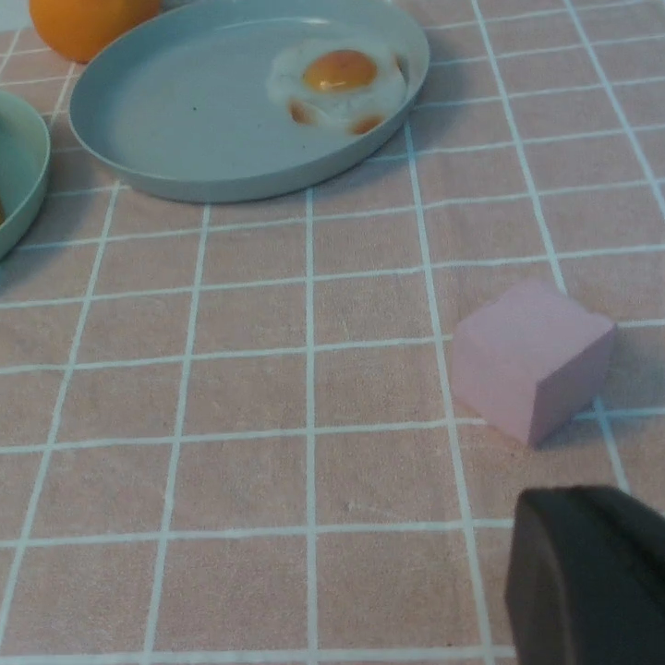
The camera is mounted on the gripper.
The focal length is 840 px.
1. open gripper how much for the pink cube located at 530,349? Say it as you would aloud.
Five centimetres
